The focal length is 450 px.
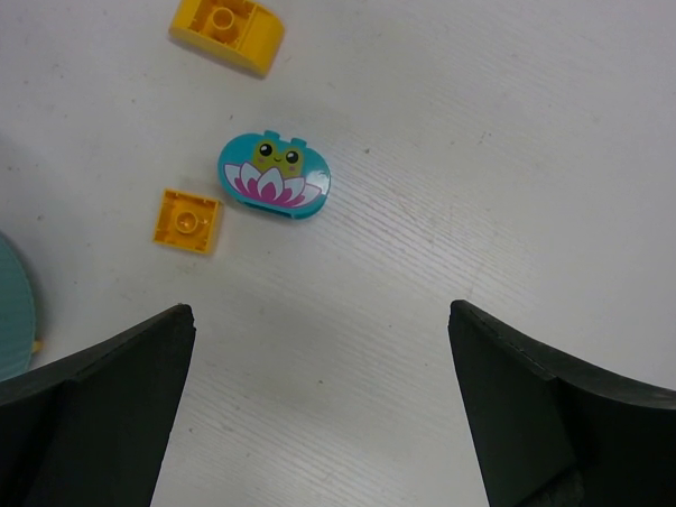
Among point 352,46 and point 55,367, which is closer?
point 55,367

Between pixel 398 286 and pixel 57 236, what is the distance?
0.21m

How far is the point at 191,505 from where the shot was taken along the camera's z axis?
26.9 centimetres

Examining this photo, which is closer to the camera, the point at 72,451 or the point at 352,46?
the point at 72,451

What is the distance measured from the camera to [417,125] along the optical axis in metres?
0.28

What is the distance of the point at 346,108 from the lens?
280 mm

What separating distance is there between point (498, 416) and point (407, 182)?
196 mm

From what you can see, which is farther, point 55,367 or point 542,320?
point 542,320

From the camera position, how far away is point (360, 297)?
0.28m

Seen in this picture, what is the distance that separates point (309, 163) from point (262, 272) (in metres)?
0.07

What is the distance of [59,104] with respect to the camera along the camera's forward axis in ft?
0.88

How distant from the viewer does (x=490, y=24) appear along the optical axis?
288 millimetres

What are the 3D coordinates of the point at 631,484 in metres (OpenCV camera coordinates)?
(0.040, 0.032, 0.060)

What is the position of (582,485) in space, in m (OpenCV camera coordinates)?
(0.039, 0.037, 0.069)

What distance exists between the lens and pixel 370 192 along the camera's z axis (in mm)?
280

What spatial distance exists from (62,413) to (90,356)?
0.02 metres

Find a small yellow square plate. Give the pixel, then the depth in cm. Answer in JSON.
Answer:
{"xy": [187, 222], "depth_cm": 25.9}

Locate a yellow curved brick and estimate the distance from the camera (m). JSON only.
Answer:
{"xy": [227, 27], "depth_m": 0.254}

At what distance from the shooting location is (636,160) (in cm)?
29.3
